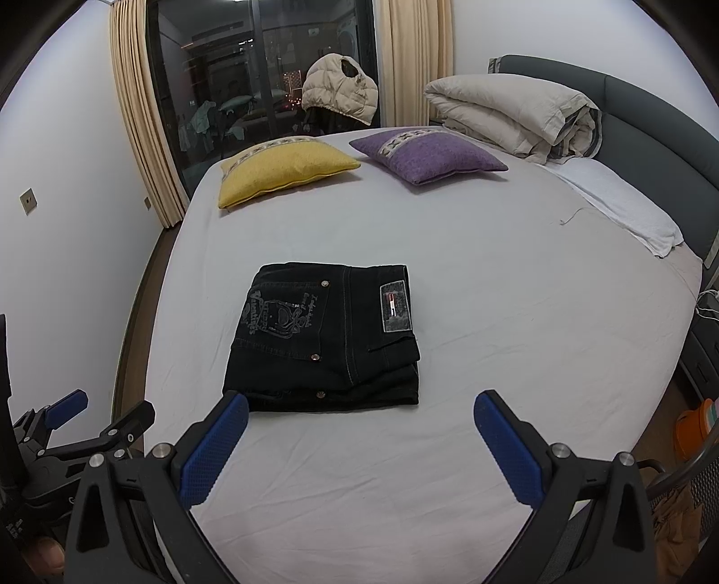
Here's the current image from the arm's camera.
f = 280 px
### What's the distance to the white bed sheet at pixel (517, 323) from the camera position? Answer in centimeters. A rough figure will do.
The depth of the white bed sheet at pixel (517, 323) is 41 cm.

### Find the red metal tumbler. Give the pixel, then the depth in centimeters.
I'd need a view that shows the red metal tumbler, and this one doesn't.

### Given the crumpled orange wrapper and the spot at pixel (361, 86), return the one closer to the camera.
There isn't a crumpled orange wrapper in this view.

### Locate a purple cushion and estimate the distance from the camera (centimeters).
(428, 156), 78 cm

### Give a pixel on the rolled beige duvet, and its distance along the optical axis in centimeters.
(511, 117), 115 cm

